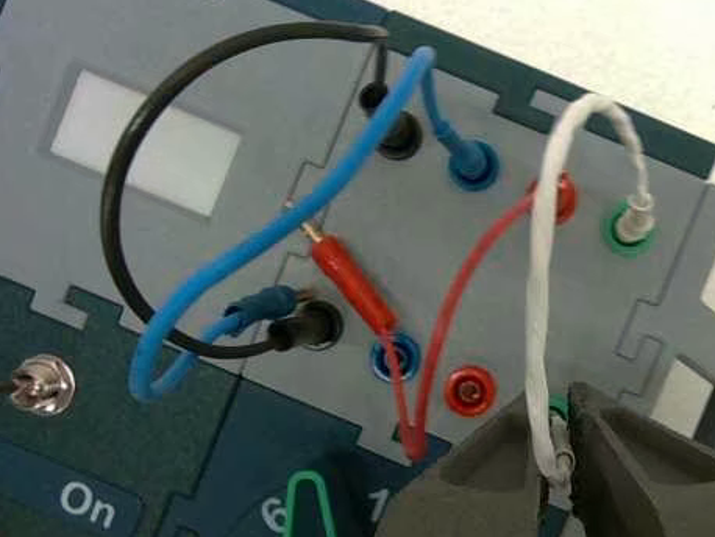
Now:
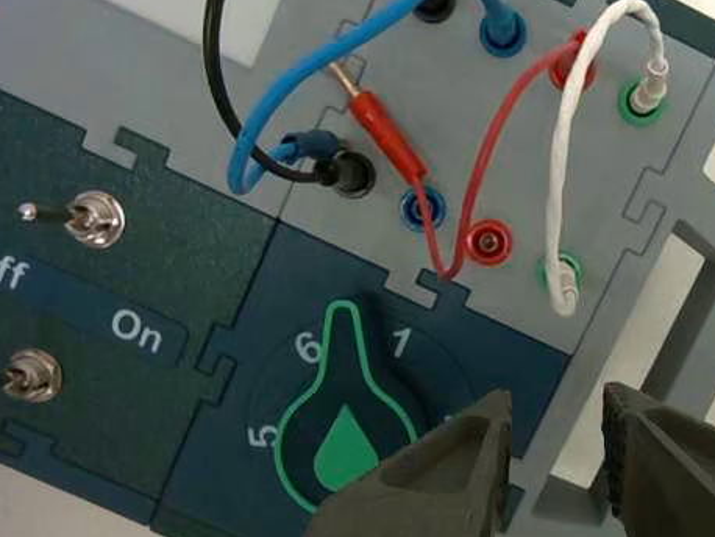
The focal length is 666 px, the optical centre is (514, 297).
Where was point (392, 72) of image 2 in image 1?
[357, 213]
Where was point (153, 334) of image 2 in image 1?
[106, 508]
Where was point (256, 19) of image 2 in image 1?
[212, 167]
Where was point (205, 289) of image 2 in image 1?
[162, 456]
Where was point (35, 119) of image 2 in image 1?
out of view
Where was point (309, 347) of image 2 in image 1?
[278, 514]
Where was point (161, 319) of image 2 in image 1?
[115, 490]
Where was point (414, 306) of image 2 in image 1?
[391, 464]
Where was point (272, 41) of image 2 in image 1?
[231, 189]
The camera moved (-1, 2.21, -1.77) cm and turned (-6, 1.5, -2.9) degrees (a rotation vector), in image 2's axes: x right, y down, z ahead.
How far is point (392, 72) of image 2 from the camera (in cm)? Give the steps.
Match in image 1: (357, 213)
Lens distortion: small
With the camera's turn undone = (357, 213) rotated by (6, -1.5, 2.9) degrees = (342, 132)
Disparity in y = 132 - 72 = 60 px
Pixels from centre = 132 - 297 = -165 px
Depth = (focal length × move down - pixels from centre × move ahead) / disparity = (666 × 2.21 - (-165) × (-1.77)) / 60 = (1471.86 - 292.05) / 60 = 1179.81 / 60 = 19.7 cm
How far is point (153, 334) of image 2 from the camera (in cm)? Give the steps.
Match in image 1: (106, 508)
Lens distortion: small
With the camera's turn undone = (106, 508) rotated by (6, -1.5, 2.9) degrees = (84, 415)
Disparity in y = 415 - 334 = 81 px
Pixels from centre = 415 - 297 = 118 px
Depth = (focal length × move down - pixels from centre × move ahead) / disparity = (666 × 2.21 - 118 × (-1.77)) / 81 = (1471.86 - (-208.86)) / 81 = 1680.72 / 81 = 20.7 cm
